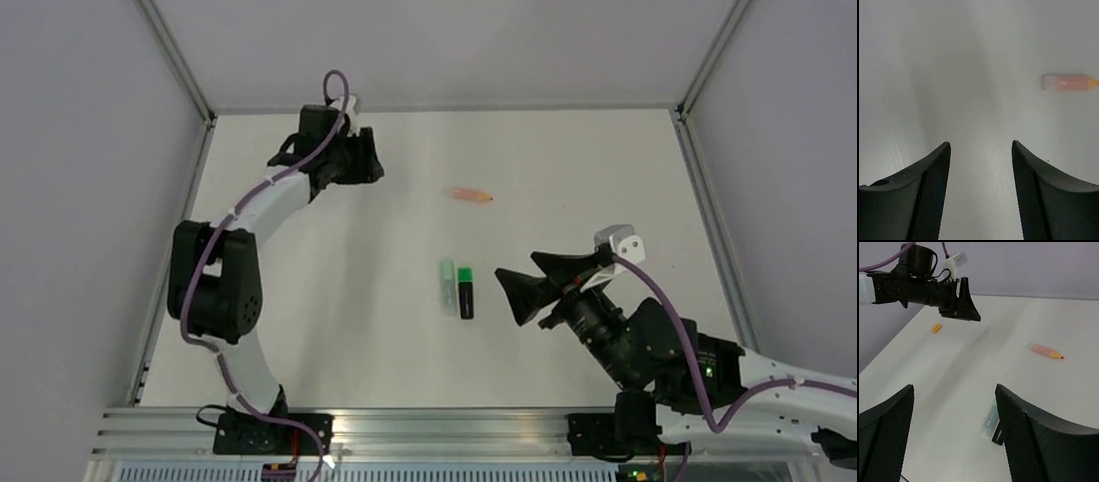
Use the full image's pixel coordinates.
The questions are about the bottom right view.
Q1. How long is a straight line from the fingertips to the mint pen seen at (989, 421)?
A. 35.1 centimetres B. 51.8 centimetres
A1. A.

